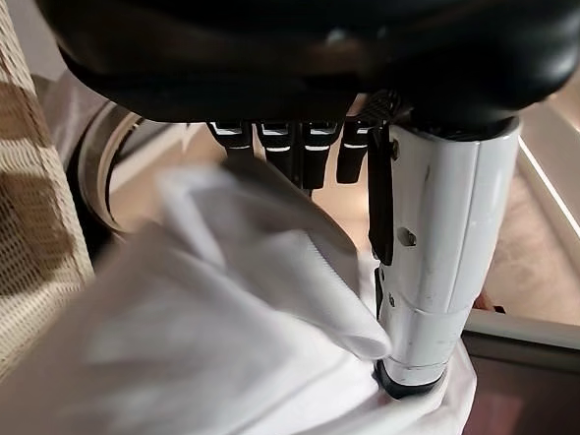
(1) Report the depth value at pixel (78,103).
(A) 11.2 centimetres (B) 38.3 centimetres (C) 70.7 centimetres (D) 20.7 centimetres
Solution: (B) 38.3 centimetres
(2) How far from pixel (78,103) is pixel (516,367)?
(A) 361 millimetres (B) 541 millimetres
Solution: (B) 541 millimetres
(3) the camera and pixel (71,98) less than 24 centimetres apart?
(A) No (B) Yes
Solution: (A) No
